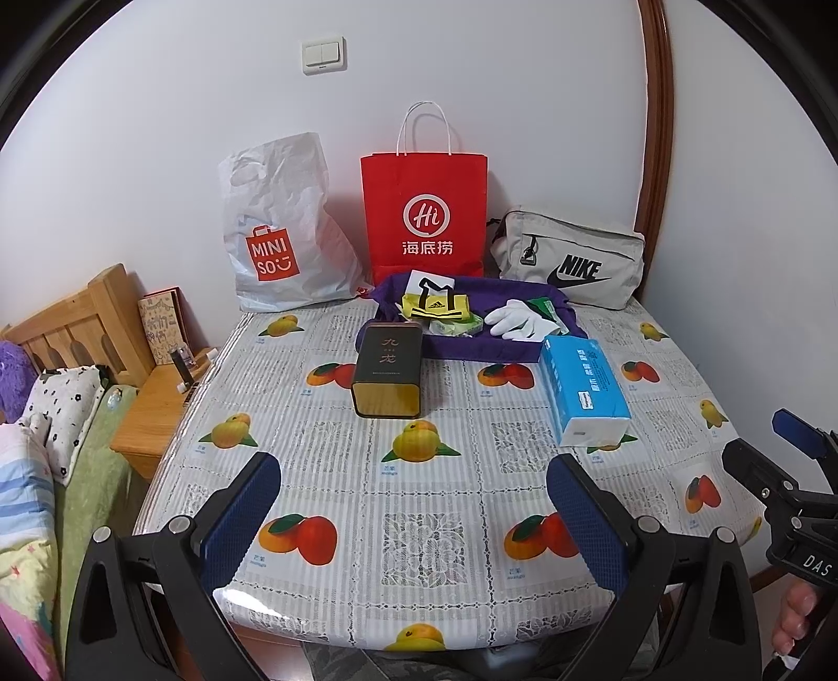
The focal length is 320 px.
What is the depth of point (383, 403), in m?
0.38
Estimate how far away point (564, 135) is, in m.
0.54
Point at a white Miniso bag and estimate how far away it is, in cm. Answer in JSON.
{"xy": [278, 230], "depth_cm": 46.1}
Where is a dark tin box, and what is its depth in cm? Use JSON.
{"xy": [389, 369], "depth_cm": 37.2}
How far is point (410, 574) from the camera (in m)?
0.25
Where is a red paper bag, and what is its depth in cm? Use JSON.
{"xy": [427, 215], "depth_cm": 54.6}
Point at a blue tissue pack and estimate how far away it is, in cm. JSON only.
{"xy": [584, 390], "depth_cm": 34.3}
